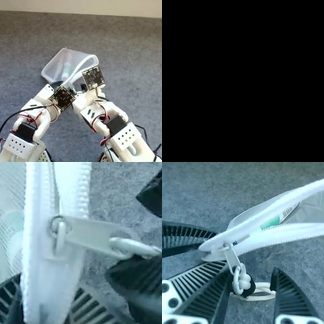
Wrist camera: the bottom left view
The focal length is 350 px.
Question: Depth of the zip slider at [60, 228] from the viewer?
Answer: 10.8cm

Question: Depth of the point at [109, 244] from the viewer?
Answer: 11.0cm

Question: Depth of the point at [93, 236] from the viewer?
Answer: 11.0cm

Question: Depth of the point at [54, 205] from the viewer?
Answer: 11.2cm

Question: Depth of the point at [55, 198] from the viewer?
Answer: 11.3cm

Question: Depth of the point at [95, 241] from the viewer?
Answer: 10.9cm

